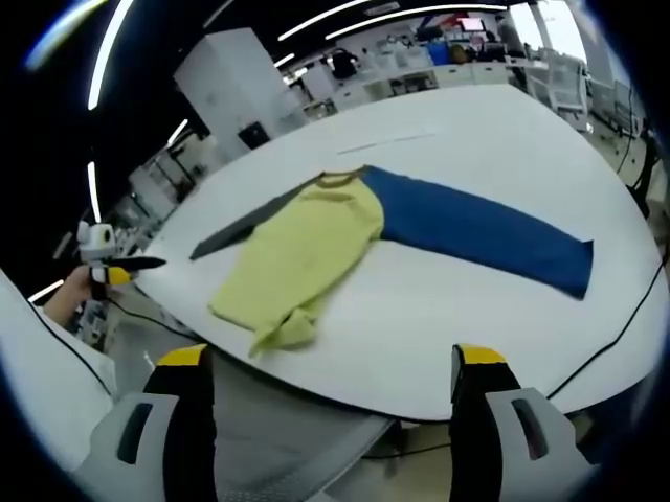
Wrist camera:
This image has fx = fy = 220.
Which is farther away in this picture, the surface at [209, 280] or the surface at [441, 263]?
the surface at [209, 280]
Estimate how far from the lens the surface at [449, 397] is. [centimetres] Round it.
around 14cm
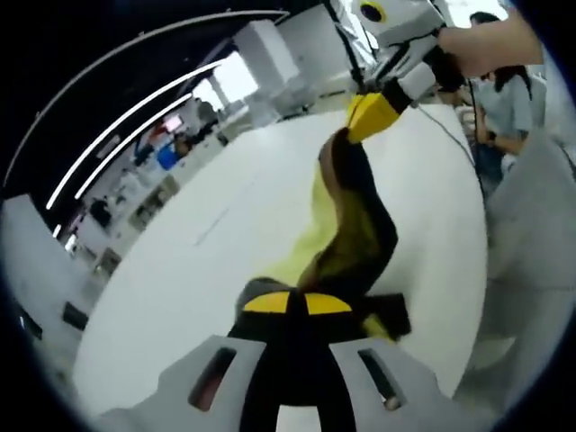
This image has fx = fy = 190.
Which is farther away in this picture, the black-and-yellow garment @ [355, 225] or the white table @ [225, 225]?
the white table
Estimate how far from the lens the surface at [285, 214] is. [centimetres] Round it.
around 38cm
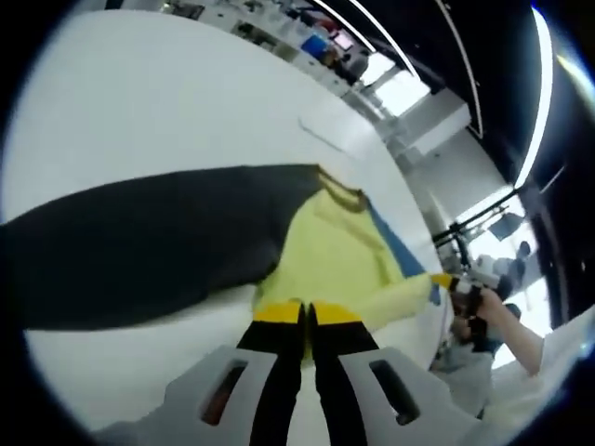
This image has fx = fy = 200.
Which is farther away in this picture, the surface at [284, 49] or the pale yellow garment @ [335, 246]?
the surface at [284, 49]
Estimate how far from the lens the surface at [399, 185] is. [centimetres] Round it.
around 76cm
